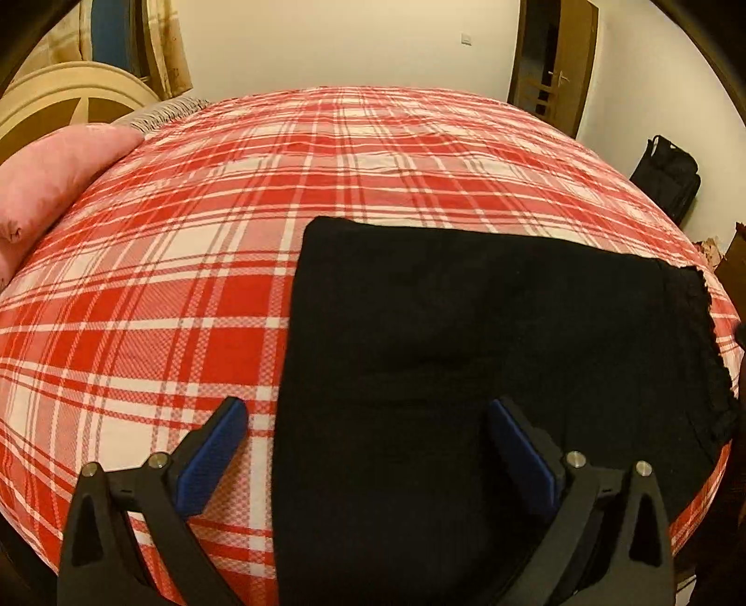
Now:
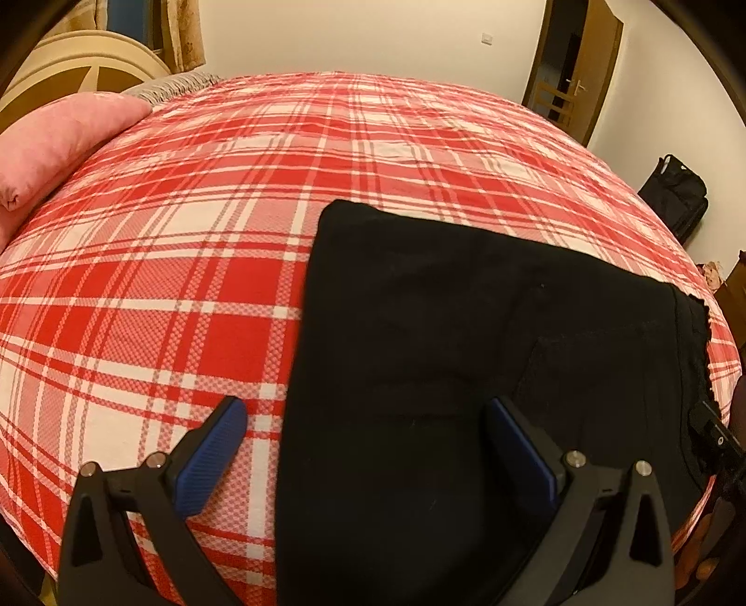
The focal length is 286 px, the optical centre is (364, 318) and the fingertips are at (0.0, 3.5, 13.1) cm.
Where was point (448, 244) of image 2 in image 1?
[425, 248]
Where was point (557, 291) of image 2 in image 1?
[541, 279]
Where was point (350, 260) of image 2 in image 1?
[334, 271]
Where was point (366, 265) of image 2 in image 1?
[348, 275]
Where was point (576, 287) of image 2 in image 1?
[557, 276]
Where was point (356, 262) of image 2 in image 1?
[339, 273]
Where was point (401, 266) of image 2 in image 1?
[381, 273]
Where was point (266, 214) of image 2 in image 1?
[257, 234]
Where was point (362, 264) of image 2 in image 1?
[345, 273]
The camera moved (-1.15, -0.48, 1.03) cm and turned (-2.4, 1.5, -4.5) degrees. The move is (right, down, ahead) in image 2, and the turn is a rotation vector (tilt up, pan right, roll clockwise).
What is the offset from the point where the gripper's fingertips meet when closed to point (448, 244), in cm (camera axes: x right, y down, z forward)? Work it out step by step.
In image 1: (425, 248)
Lens distortion: too large to triangulate
Estimated depth ~ 15.7 cm
Right of the camera ~ 4.8 cm
Down from the camera ~ -4.3 cm
Offset = (right, down, depth) - fingertips = (4.8, -4.3, 15.7) - (0.0, 3.5, 13.1) = (4.8, -7.8, 2.6) cm
Between the fingers? no
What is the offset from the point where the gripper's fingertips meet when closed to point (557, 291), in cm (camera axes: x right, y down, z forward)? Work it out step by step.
In image 1: (541, 279)
Lens distortion: too large to triangulate
Estimated depth ~ 14.1 cm
Right of the camera ~ 11.5 cm
Down from the camera ~ -1.6 cm
Offset = (right, down, depth) - fingertips = (11.5, -1.6, 14.1) - (0.0, 3.5, 13.1) = (11.5, -5.1, 1.0) cm
Between the fingers? no
